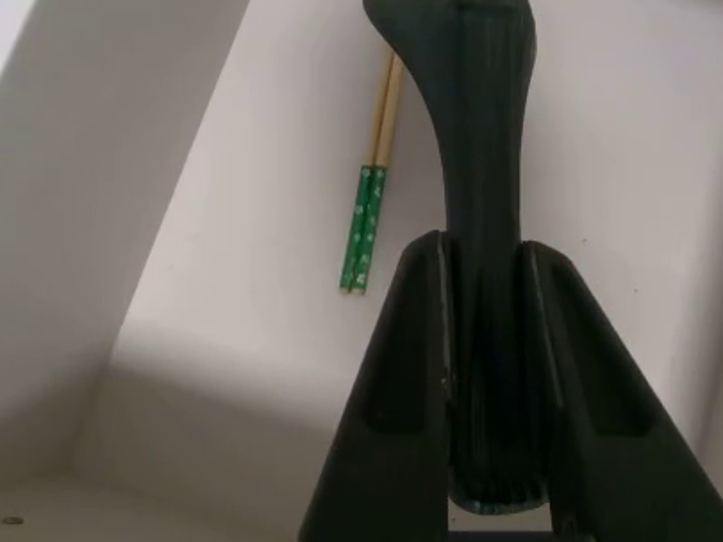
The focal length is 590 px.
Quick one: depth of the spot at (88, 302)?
30 centimetres
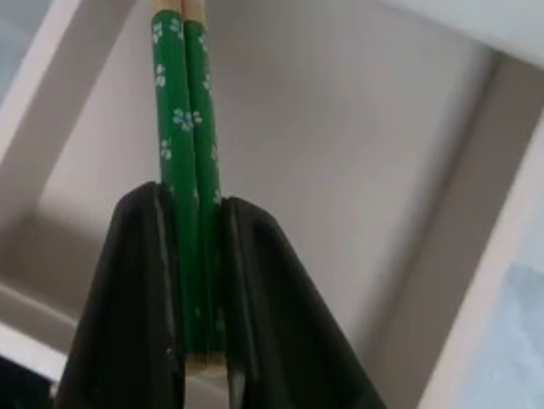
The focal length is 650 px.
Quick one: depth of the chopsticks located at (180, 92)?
14 centimetres
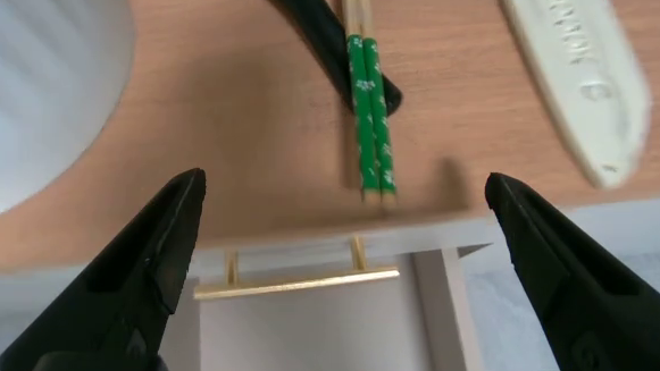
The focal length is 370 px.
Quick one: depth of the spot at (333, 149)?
17 centimetres
